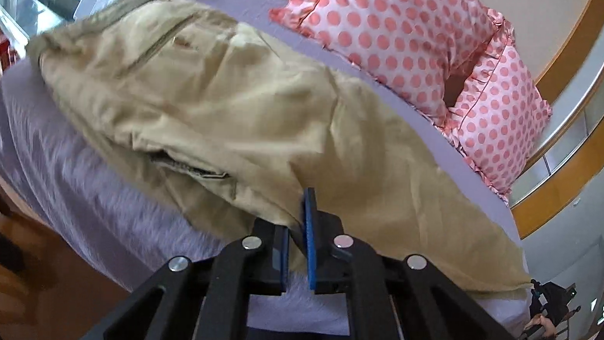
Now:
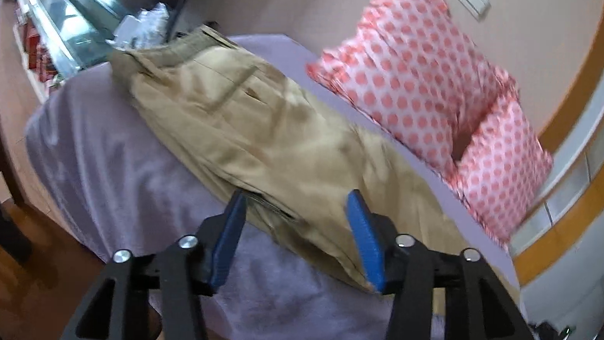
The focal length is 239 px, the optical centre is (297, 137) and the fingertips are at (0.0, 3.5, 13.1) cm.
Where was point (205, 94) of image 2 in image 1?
[122, 56]
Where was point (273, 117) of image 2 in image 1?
[207, 65]
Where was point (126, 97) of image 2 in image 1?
[42, 80]
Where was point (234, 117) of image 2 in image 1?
[153, 74]
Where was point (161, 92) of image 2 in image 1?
[68, 65]
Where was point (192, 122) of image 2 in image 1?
[86, 91]
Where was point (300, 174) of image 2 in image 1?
[231, 131]
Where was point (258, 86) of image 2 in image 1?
[193, 34]
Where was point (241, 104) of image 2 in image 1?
[166, 58]
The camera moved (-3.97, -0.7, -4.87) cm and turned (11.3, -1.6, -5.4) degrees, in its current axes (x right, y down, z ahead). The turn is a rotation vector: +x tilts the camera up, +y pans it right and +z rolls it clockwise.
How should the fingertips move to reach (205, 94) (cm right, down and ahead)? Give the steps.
In image 1: (122, 56)
Lens distortion: too large to triangulate
Depth by eye ≈ 19.6 cm
Right of the camera ≈ -8.1 cm
Down from the camera ≈ -3.7 cm
From the fingertips = (right, down, depth) − fingertips = (-8.1, -3.7, 19.6) − (0.0, 3.5, 13.1) = (-8.1, -7.2, 6.5) cm
Between the fingers? no
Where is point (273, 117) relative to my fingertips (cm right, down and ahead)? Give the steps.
In image 1: (207, 65)
Lens distortion: too large to triangulate
Depth by eye ≈ 23.4 cm
Right of the camera = (x − centre x) × depth / focal length = (273 − 297) × 23.4 / 239 = -2.3 cm
Down from the camera = (y − centre y) × depth / focal length = (117 − 137) × 23.4 / 239 = -2.0 cm
From the fingertips = (right, down, depth) − fingertips = (-2.3, -2.0, 23.4) − (0.0, 3.5, 13.1) = (-2.3, -5.5, 10.3) cm
Between the fingers? no
